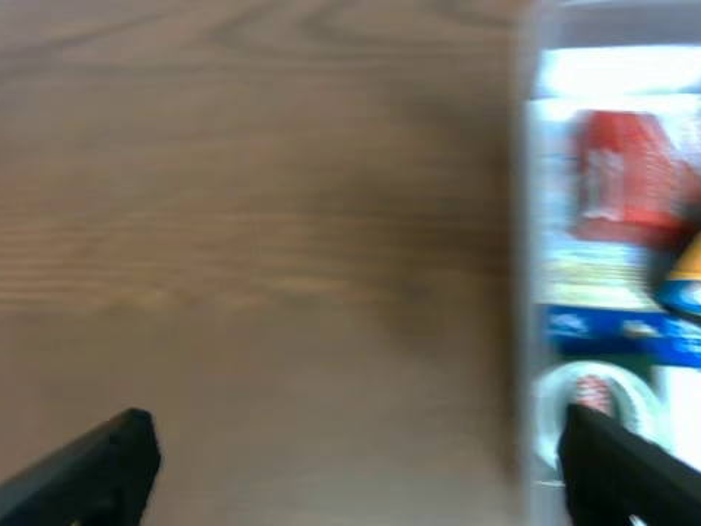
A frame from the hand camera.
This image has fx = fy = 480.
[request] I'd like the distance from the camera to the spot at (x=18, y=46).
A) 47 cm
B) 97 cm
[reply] A
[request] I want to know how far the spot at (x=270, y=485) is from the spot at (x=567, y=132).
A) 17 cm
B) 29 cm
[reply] B
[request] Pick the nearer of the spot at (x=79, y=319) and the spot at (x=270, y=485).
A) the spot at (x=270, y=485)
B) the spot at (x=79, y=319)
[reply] A
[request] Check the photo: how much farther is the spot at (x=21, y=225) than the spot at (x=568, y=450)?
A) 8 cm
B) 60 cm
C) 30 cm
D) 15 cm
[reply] C
